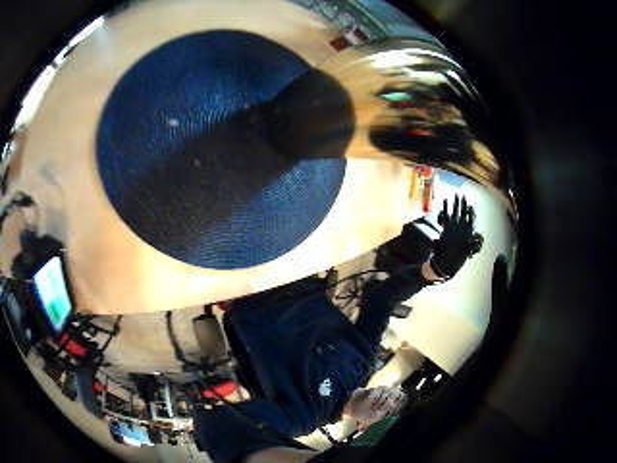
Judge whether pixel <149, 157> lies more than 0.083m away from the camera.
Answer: yes
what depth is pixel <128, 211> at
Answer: about 0.164m
